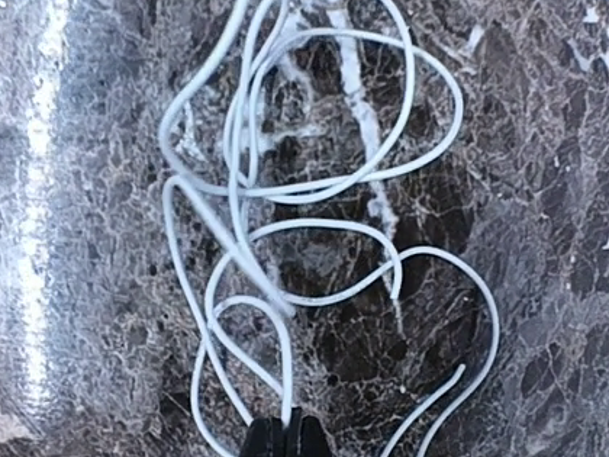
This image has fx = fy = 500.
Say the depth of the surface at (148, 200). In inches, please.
The camera is 5.0 inches from the surface at (148, 200).
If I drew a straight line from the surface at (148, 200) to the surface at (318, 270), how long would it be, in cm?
My estimate is 4.9 centimeters.
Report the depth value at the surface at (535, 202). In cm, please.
It's 14.0 centimeters away.
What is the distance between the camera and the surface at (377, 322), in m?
Roughly 0.138 meters from the viewpoint.
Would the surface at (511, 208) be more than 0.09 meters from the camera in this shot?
yes
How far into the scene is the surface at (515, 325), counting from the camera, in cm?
It's 14.4 centimeters away.
